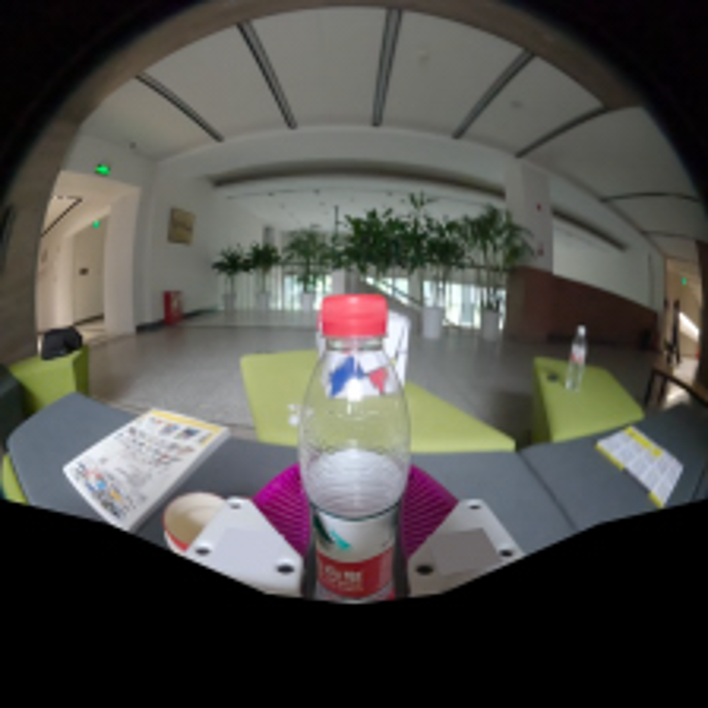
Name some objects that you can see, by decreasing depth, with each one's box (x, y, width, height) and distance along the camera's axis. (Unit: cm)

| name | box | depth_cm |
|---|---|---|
| green potted plant | [281, 231, 51, 79] | 550.6 |
| green potted plant | [212, 243, 38, 70] | 547.0 |
| green potted plant | [247, 243, 34, 67] | 547.0 |
| framed picture | [168, 209, 28, 34] | 417.0 |
| red fire extinguisher box | [164, 291, 19, 35] | 408.1 |
| green potted plant | [424, 218, 41, 120] | 338.1 |
| green potted plant | [461, 205, 73, 136] | 338.0 |
| green potted plant | [345, 209, 56, 75] | 334.0 |
| green ottoman | [240, 351, 275, 104] | 82.4 |
| clear water bottle | [566, 326, 22, 66] | 73.6 |

